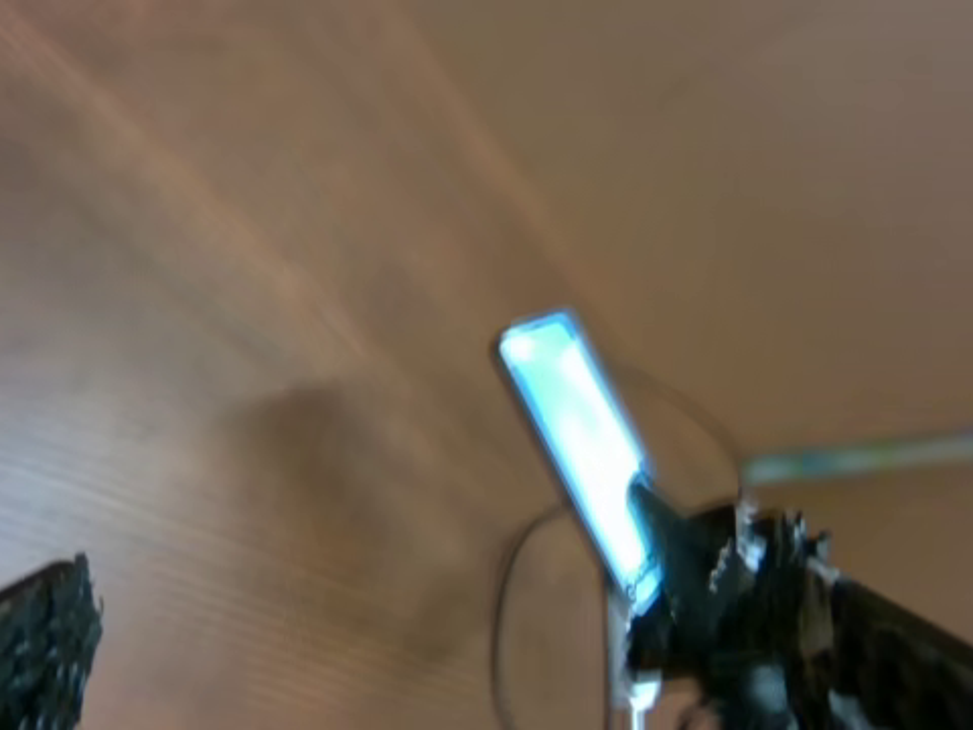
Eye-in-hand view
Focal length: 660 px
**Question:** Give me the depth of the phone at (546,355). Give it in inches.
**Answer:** 14.2 inches

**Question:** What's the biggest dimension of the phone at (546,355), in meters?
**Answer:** 0.157 meters

